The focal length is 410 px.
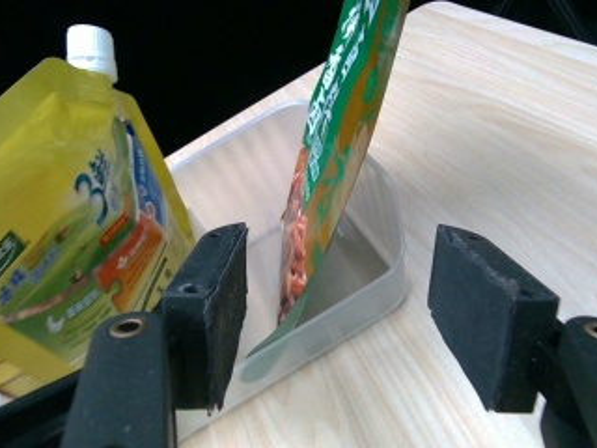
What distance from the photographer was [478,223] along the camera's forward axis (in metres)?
0.279

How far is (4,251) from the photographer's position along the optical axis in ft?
0.463

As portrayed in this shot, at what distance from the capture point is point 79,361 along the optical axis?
175 millimetres

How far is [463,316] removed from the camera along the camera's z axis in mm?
88

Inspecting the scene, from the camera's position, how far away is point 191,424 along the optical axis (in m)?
0.242

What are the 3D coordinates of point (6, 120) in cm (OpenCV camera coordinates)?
(-10.5, -3.7, 14.5)

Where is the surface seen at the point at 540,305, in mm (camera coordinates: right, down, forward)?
(42, 14, 70)

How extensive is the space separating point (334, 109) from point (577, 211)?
194 mm

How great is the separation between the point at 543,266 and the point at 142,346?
25.0cm

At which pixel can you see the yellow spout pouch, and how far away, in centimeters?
(45, 232), 15.7 centimeters

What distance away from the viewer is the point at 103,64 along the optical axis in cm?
19.3

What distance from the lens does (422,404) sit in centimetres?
22.0

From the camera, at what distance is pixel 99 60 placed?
192 mm

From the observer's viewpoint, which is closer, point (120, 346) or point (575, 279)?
point (120, 346)

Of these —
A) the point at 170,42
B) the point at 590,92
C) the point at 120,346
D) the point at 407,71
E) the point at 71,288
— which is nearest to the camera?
the point at 120,346

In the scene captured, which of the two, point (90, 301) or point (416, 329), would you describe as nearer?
point (90, 301)

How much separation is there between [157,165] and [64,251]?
0.098 metres

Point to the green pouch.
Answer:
[336,140]

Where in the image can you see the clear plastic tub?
[362, 280]

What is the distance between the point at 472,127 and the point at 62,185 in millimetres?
307
